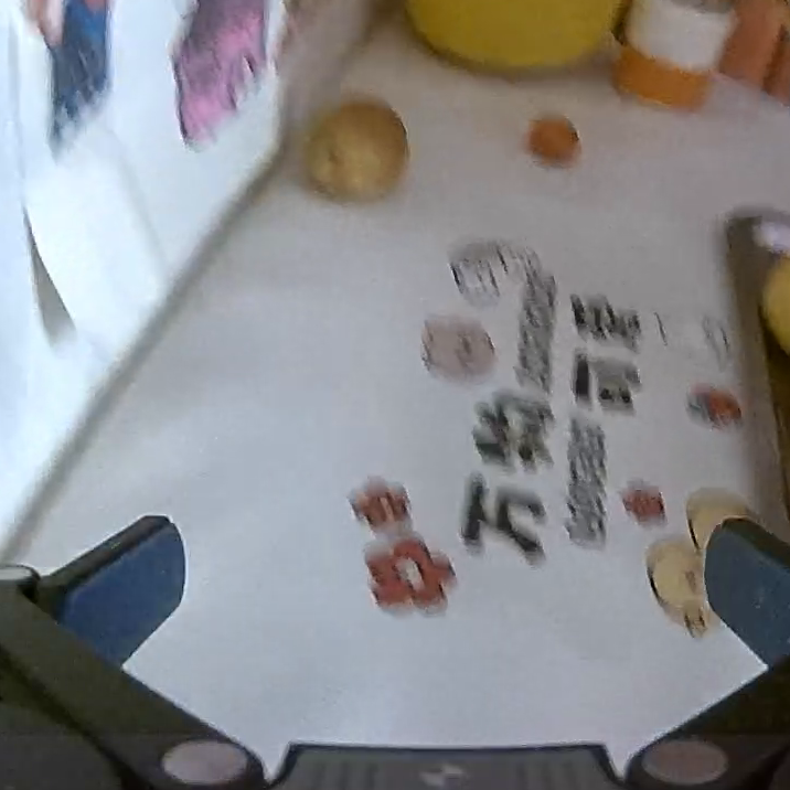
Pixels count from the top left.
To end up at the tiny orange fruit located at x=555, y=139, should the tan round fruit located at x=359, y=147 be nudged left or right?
right
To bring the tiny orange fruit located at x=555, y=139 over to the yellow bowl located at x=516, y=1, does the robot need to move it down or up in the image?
up
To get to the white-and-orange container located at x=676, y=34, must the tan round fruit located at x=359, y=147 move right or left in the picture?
right
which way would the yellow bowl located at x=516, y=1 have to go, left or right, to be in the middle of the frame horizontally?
left
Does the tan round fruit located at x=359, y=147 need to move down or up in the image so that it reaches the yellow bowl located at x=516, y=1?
up
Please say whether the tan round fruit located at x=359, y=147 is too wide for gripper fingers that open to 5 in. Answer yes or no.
No
